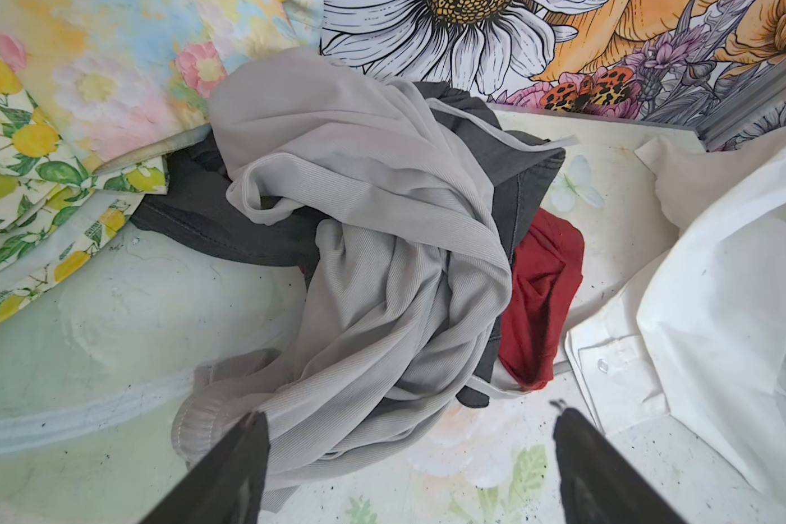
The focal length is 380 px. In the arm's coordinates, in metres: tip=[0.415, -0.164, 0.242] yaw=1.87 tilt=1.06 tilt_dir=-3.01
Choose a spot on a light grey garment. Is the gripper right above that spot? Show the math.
Light grey garment: at (335, 141)
Where the gripper would land: (325, 462)
Offset right in the picture ≈ -0.024 m (as if seen from straight overhead; perspective puts the point's pixel right of the landing spot)
Offset up in the picture ≈ 0.146 m
Picture right, in the arm's axes = (cos(yaw), sin(yaw)) = (cos(1.87), sin(1.87)) = (-0.295, 0.956)
Picture up, in the arm's axes = (-sin(yaw), cos(yaw)) = (-0.956, -0.295)
Move = offset right · picture right + offset up · picture up = -0.024 · (-0.295, 0.956) + 0.146 · (-0.956, -0.295) = (-0.132, -0.066) m
Target = tip + move = (0.415, -0.164) + (-0.132, -0.066) = (0.283, -0.230) m
Distance to move = √((-0.132)² + (-0.066)²) = 0.148 m
Lined up (within 0.02 m)? 0.148 ≥ 0.02, so no
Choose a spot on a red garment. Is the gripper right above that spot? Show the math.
Red garment: at (548, 255)
Where the gripper would land: (325, 462)
Offset right in the picture ≈ 0.214 m
Offset up in the picture ≈ 0.177 m
Picture right, in the arm's axes = (cos(yaw), sin(yaw)) = (cos(1.87), sin(1.87)) = (-0.295, 0.956)
Picture up, in the arm's axes = (-sin(yaw), cos(yaw)) = (-0.956, -0.295)
Move = offset right · picture right + offset up · picture up = 0.214 · (-0.295, 0.956) + 0.177 · (-0.956, -0.295) = (-0.232, 0.152) m
Target = tip + move = (0.415, -0.164) + (-0.232, 0.152) = (0.183, -0.012) m
Distance to move = √((-0.232)² + 0.152²) = 0.277 m
Lined up (within 0.02 m)? 0.277 ≥ 0.02, so no
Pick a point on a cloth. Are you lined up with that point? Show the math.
Cloth: at (126, 10)
Where the gripper would land: (325, 462)
Offset right in the picture ≈ -0.190 m
Offset up in the picture ≈ 0.275 m
Picture right, in the arm's axes = (cos(yaw), sin(yaw)) = (cos(1.87), sin(1.87)) = (-0.295, 0.956)
Picture up, in the arm's axes = (-sin(yaw), cos(yaw)) = (-0.956, -0.295)
Move = offset right · picture right + offset up · picture up = -0.190 · (-0.295, 0.956) + 0.275 · (-0.956, -0.295) = (-0.207, -0.263) m
Target = tip + move = (0.415, -0.164) + (-0.207, -0.263) = (0.208, -0.427) m
Distance to move = √((-0.207)² + (-0.263)²) = 0.335 m
Lined up (within 0.02 m)? 0.335 ≥ 0.02, so no
